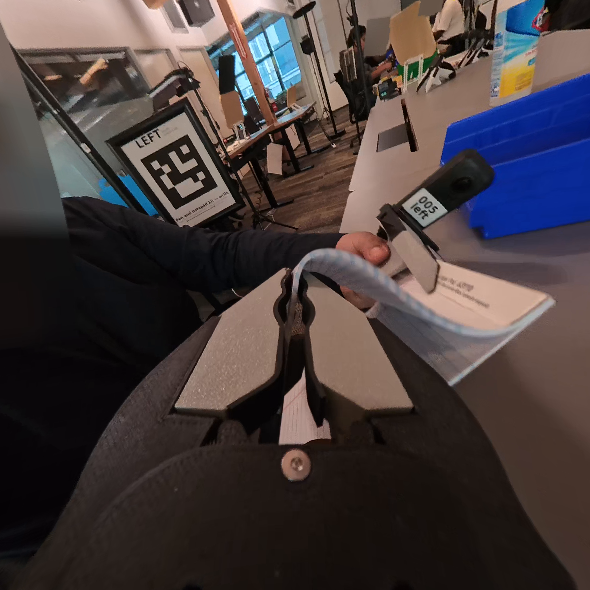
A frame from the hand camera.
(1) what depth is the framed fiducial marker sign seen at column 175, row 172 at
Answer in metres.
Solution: Its depth is about 0.725 metres.
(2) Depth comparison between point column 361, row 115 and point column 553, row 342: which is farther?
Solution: It would be point column 361, row 115.
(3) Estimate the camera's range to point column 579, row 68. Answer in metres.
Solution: It's 0.636 metres away.
